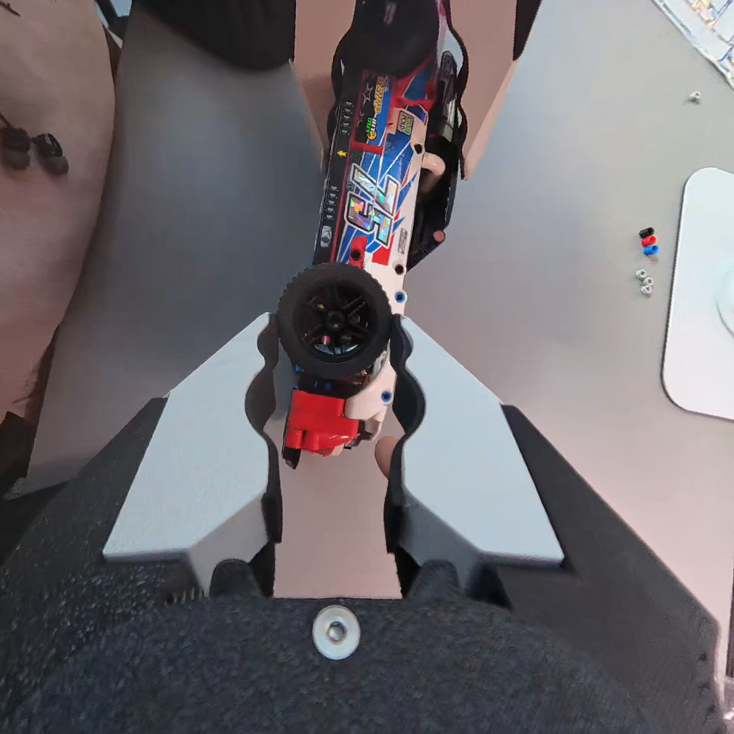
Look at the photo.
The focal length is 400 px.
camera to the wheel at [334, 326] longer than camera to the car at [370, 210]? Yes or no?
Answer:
no
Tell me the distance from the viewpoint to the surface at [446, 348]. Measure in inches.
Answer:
approx. 12.8 in
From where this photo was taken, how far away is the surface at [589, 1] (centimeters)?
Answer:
approx. 36.5 cm
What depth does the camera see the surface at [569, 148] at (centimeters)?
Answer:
approx. 35.7 cm
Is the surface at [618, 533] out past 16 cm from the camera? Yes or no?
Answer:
no
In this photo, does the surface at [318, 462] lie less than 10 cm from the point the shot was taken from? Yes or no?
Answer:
no
